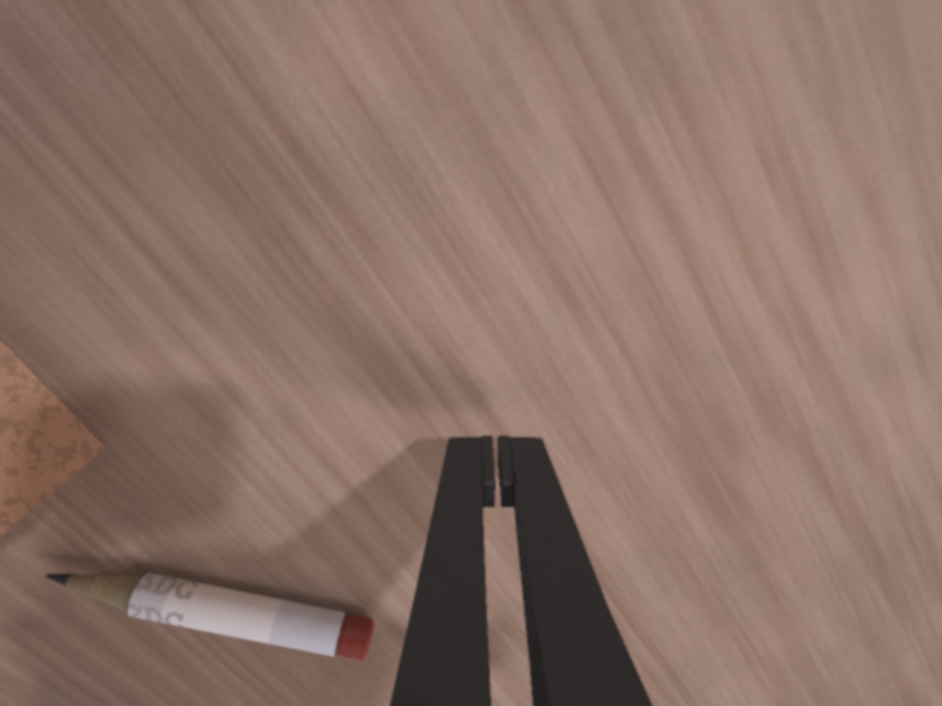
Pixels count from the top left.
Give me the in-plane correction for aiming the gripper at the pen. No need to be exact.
3 in to the left, 2 in down
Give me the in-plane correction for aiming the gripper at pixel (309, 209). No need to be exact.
1 in to the left, 2 in up
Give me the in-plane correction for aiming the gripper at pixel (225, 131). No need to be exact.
2 in to the left, 2 in up
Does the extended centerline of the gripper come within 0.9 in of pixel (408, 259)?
no
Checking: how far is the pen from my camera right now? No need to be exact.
5 in
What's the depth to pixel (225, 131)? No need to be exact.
4 in
